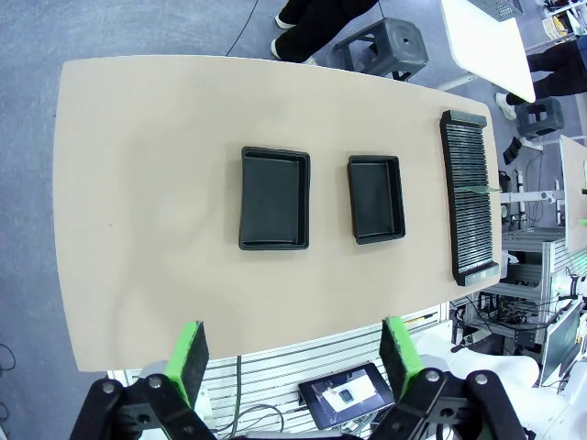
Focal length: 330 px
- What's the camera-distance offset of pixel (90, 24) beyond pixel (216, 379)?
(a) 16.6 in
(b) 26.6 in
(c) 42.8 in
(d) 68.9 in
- (a)
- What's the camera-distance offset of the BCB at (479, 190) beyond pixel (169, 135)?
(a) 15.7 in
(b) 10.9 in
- (b)
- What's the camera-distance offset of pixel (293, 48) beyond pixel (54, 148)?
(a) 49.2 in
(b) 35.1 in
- (b)
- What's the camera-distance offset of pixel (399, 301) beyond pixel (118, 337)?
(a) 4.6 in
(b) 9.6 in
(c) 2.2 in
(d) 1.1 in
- (b)
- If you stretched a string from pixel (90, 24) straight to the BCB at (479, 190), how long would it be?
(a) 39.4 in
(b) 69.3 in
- (b)
